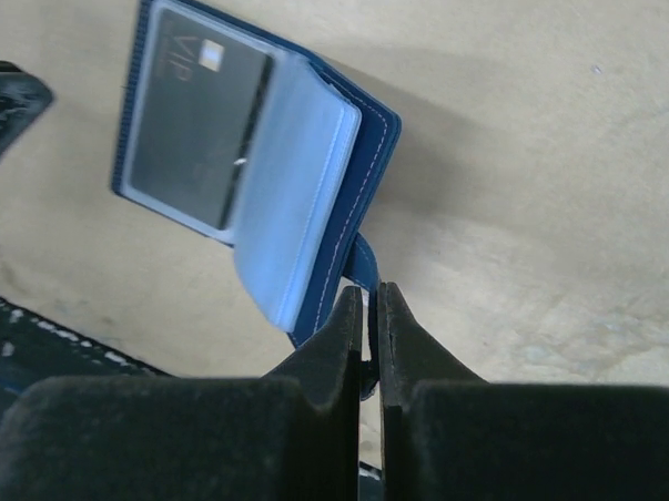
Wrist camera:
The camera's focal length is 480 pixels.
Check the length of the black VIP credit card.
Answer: Around 8.8 centimetres
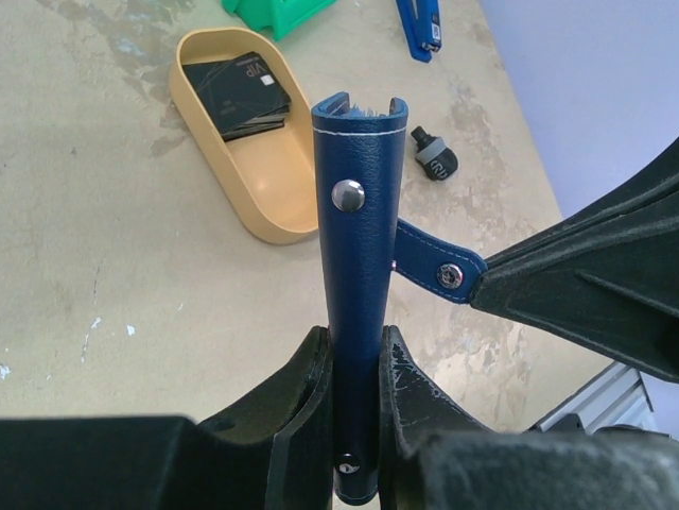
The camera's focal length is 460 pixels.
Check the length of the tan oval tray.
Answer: Around 19.1 centimetres
